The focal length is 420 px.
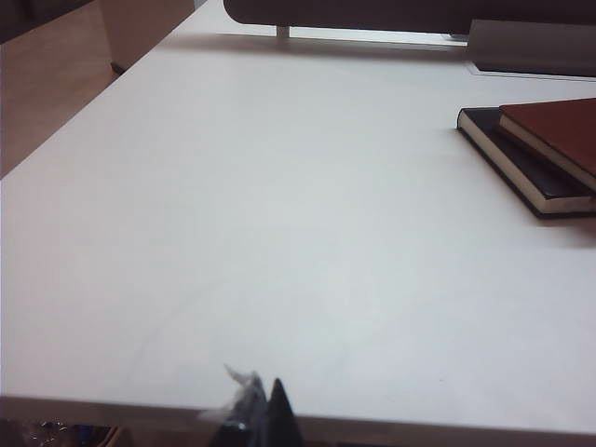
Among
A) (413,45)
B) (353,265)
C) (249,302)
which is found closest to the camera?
(249,302)

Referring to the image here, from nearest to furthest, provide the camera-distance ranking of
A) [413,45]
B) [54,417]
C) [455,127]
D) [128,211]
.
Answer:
1. [54,417]
2. [128,211]
3. [455,127]
4. [413,45]

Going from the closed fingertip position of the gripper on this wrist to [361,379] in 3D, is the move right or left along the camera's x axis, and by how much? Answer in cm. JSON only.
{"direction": "right", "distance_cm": 4.0}

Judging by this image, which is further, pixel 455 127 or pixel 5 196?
pixel 455 127

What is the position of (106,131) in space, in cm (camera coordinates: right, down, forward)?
(-21.5, -10.0, 45.8)

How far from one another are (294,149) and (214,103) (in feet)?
0.501

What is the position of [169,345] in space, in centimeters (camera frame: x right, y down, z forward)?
(-7.9, 7.0, 24.6)

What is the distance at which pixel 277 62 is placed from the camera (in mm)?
658

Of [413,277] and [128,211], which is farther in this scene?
[128,211]

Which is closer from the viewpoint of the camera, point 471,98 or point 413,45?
point 471,98

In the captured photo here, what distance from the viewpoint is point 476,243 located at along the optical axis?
1.070 feet

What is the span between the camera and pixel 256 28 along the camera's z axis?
816 mm

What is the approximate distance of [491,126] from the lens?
0.443 meters

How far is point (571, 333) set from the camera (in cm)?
26.1

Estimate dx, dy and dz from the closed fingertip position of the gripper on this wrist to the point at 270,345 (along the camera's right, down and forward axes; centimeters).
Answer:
(-1.2, 3.3, 15.3)

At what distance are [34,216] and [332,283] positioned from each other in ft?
0.800

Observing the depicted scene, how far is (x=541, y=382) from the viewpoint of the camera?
0.234m

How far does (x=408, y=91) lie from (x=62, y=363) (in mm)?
510

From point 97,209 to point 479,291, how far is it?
0.299 meters

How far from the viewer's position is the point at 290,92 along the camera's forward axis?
1.848 feet

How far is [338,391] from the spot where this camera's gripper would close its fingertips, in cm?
14.3

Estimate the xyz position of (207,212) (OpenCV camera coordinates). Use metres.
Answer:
(-0.082, -0.010, 0.349)

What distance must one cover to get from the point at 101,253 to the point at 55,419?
4.65 inches

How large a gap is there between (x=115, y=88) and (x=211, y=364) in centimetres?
45.3

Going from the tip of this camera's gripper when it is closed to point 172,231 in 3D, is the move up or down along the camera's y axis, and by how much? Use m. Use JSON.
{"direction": "up", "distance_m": 0.033}

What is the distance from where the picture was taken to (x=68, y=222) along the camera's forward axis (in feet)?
1.094

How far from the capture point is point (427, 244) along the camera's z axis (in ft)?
1.061
